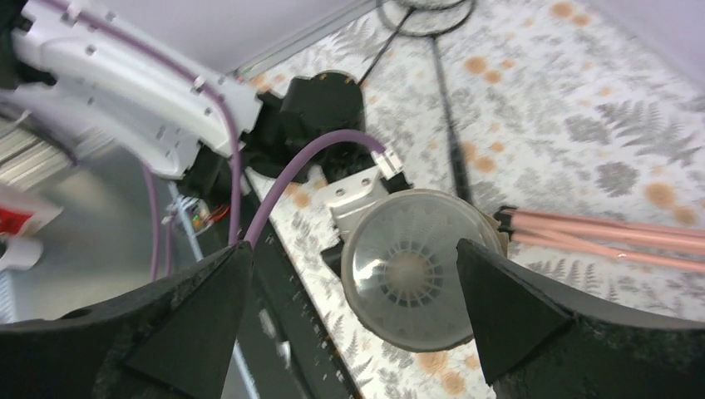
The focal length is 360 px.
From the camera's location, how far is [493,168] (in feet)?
1.92

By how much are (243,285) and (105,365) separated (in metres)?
0.07

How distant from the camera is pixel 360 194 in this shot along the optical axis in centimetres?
25.1

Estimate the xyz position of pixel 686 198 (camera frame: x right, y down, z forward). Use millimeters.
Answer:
(483, -8, 520)

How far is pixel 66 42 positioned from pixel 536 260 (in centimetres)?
58.2

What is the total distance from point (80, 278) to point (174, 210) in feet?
0.66

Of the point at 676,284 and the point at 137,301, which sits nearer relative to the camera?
the point at 137,301

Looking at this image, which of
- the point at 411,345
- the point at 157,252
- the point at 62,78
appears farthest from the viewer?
the point at 157,252

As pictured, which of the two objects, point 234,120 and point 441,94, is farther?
point 441,94

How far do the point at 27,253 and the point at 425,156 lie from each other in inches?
28.80

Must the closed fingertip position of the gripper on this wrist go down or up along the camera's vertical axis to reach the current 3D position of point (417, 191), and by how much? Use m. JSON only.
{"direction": "up", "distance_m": 0.024}

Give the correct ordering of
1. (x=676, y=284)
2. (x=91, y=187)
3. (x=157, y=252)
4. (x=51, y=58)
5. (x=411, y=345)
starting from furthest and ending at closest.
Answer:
(x=91, y=187)
(x=157, y=252)
(x=676, y=284)
(x=51, y=58)
(x=411, y=345)

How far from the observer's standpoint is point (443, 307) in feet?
0.49

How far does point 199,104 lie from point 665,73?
2.383ft

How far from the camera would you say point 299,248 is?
58.8 cm

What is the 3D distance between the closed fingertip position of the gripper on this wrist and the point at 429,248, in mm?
33

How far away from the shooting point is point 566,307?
0.256ft

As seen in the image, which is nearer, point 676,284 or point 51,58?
point 51,58

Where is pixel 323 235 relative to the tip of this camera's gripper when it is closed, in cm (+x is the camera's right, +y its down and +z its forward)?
(-5.2, 3.4, 44.0)

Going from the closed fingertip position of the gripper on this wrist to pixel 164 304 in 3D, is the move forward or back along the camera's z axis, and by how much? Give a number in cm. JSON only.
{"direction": "back", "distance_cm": 6.5}

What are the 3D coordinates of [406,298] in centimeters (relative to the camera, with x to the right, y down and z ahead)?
(2.1, 4.0, 15.1)

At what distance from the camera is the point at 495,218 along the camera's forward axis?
1.701 ft

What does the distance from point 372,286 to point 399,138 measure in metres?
0.51

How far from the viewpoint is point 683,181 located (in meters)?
0.53

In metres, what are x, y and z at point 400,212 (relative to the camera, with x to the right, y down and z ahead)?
(0.020, 0.004, 0.159)

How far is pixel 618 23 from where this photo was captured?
645 millimetres

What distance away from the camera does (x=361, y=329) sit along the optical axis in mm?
527
